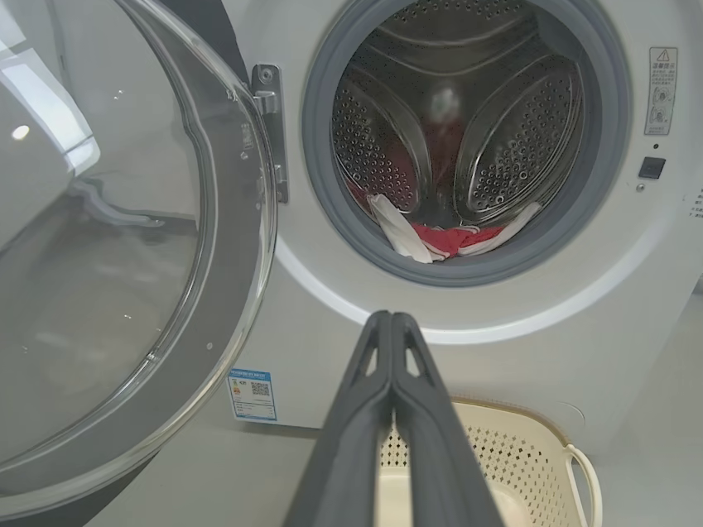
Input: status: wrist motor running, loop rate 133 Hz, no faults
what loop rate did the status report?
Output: 133 Hz
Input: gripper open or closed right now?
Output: The gripper looks closed, with its finger tips together.
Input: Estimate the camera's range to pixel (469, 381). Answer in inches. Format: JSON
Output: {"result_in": 20.1}
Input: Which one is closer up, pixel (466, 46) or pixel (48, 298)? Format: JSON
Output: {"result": "pixel (48, 298)"}
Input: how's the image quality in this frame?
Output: slightly hazy, soft focus
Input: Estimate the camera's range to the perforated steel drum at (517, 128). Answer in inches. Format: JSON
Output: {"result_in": 26.3}
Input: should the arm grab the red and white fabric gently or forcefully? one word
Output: Gently
